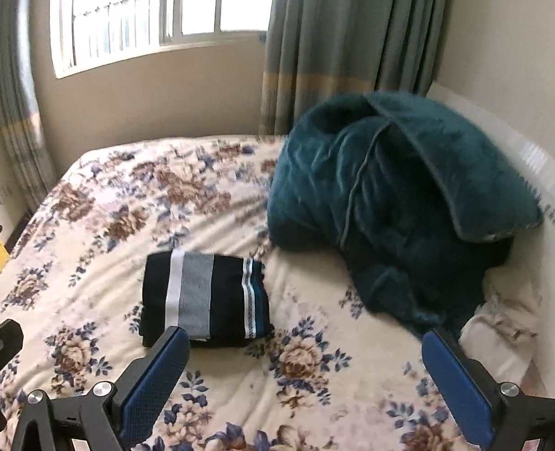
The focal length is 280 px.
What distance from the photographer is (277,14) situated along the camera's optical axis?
1.076 m

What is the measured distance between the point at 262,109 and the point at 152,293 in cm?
115.5

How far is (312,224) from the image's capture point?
2.406 feet

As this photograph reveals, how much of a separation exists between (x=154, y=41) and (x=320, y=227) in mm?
1573

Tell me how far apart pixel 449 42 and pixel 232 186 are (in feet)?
4.473

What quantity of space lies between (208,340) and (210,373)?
7.6cm

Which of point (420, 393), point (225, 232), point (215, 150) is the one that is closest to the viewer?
point (420, 393)

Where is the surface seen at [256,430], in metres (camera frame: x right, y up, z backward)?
(-0.054, -0.410, -0.454)

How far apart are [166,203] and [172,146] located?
0.463 m

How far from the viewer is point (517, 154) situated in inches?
27.97

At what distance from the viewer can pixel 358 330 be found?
2.088ft

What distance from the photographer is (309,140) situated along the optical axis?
0.932 metres

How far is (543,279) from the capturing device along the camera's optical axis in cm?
55.8

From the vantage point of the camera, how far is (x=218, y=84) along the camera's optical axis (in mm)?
1382

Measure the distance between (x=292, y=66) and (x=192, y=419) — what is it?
1459 millimetres

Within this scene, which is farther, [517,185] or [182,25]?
[182,25]

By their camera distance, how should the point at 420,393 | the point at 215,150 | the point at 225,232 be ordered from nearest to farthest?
the point at 420,393
the point at 225,232
the point at 215,150

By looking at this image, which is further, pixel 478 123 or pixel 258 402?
pixel 478 123

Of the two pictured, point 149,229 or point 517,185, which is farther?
point 149,229

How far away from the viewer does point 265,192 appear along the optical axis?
3.342 ft

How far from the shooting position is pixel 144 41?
4.387 feet

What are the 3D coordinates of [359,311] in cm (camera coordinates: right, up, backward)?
(20.8, -22.2, -67.5)

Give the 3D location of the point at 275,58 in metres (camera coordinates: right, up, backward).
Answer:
(-0.029, 0.840, -1.227)
